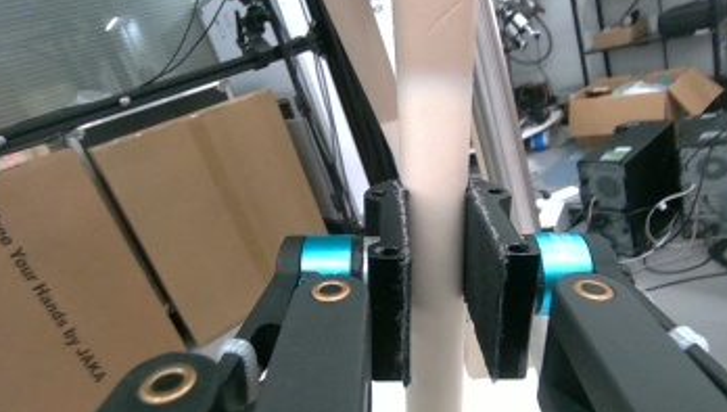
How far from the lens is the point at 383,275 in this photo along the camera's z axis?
7.7cm

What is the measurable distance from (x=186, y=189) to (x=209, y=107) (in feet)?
1.232

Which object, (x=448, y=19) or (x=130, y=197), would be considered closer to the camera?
(x=448, y=19)

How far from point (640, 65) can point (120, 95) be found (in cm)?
274.1

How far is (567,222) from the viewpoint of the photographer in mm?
1740

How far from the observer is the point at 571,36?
2.853 metres

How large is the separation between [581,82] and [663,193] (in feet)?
5.508

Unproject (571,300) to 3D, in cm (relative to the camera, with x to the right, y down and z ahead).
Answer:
(3.0, 1.4, 6.5)

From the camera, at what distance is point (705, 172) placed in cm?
134.8

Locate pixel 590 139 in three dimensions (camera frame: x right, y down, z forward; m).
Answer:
(1.226, -0.361, 2.379)

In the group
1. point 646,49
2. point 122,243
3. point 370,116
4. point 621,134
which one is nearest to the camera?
point 370,116

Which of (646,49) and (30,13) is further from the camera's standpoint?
(646,49)

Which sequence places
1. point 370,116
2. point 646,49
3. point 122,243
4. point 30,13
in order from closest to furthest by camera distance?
1. point 370,116
2. point 122,243
3. point 30,13
4. point 646,49

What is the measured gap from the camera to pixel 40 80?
2239mm

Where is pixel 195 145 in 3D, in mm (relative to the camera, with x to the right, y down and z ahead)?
(-665, -241, 1832)

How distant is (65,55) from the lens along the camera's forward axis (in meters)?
2.281

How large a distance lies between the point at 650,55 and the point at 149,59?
281.9cm

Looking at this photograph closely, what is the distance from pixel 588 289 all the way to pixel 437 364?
0.053m

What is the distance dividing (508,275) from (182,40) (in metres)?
2.770

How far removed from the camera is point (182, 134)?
5.925 feet

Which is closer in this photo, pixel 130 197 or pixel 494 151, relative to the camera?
pixel 494 151

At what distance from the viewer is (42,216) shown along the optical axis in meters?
1.576

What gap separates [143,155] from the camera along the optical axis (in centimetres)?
173.4
